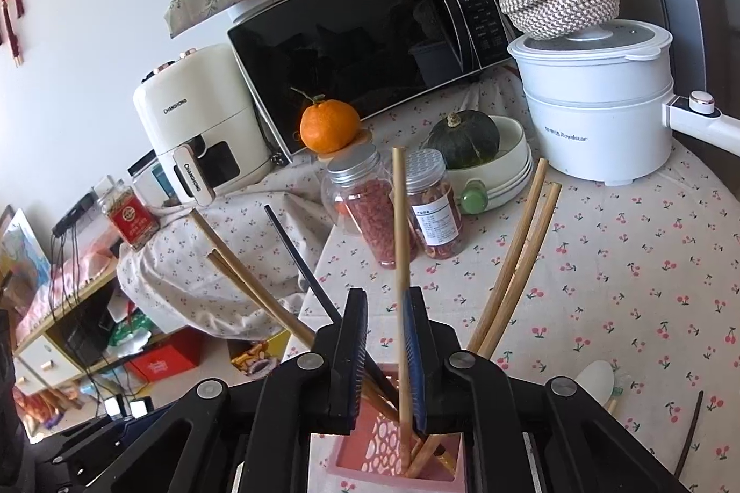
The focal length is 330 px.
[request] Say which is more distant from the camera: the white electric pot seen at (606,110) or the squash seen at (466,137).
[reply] The squash.
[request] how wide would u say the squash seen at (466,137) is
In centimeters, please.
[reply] ~9.5 centimeters.
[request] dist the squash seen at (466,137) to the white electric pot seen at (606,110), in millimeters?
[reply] ~177 millimeters.
